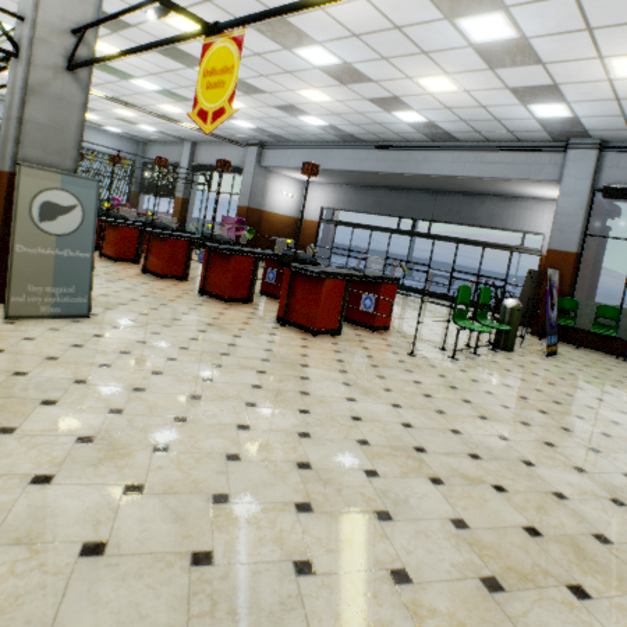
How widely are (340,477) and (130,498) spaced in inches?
46.5

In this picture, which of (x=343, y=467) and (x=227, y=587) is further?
(x=343, y=467)

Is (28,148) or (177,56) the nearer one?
(28,148)

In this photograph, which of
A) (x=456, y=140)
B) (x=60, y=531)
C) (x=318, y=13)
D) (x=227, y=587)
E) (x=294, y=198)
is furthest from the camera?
(x=294, y=198)

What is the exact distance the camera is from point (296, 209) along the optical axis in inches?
822

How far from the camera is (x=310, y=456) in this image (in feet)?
10.2

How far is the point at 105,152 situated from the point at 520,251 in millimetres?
21473

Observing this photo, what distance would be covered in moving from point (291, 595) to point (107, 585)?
2.30ft

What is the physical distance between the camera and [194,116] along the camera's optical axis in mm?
3614

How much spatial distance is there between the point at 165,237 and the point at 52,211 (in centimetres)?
427

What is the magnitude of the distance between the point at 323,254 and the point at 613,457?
760 inches

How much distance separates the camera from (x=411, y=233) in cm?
1703

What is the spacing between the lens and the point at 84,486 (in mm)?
2470

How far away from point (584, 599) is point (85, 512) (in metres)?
2.36

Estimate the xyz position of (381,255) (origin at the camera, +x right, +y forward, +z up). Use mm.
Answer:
(9206, 58428, 7929)

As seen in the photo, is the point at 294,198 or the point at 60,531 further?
the point at 294,198

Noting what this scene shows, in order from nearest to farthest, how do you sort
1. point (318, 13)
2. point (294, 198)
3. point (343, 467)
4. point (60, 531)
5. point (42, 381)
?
point (60, 531), point (343, 467), point (42, 381), point (318, 13), point (294, 198)

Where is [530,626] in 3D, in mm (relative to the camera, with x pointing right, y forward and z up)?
(919, 1933, -1300)

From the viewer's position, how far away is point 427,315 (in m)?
11.3

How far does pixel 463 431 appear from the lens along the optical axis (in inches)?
155

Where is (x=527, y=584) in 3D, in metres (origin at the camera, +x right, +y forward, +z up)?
(1.03, 2.17, -1.28)

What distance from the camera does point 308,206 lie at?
2072cm

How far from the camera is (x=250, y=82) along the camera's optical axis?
36.0 ft
